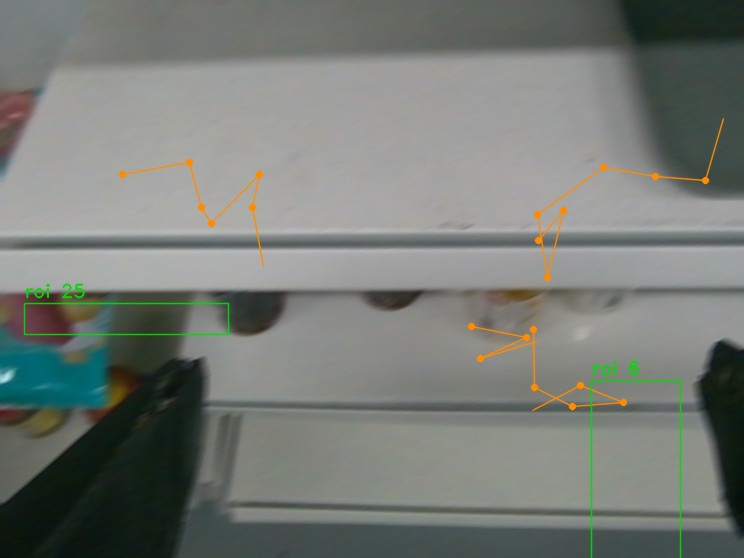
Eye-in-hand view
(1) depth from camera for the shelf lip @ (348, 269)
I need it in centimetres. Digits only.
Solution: 31.0
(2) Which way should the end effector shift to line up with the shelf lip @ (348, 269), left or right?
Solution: left
